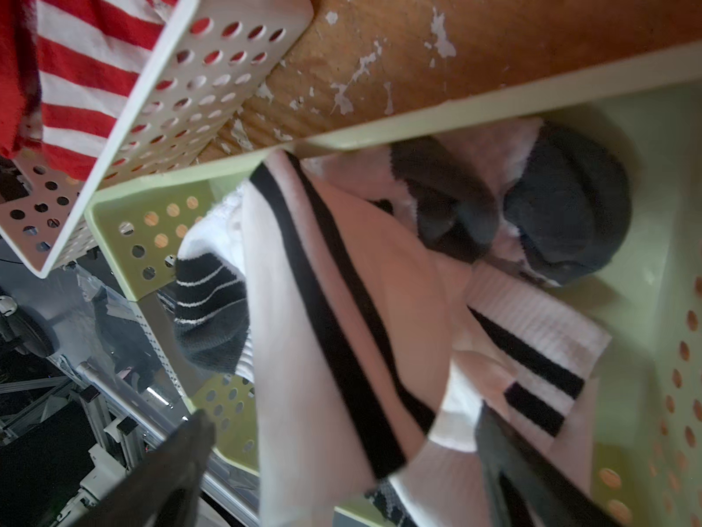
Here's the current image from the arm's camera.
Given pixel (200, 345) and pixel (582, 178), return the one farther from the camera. pixel (200, 345)
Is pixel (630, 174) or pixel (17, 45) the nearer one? pixel (630, 174)
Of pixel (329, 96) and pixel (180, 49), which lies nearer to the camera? pixel (180, 49)
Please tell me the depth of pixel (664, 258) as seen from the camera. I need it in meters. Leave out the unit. 0.135
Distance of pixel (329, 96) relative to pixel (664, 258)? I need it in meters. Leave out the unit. 0.177
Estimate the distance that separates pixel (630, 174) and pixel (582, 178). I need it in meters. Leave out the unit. 0.031
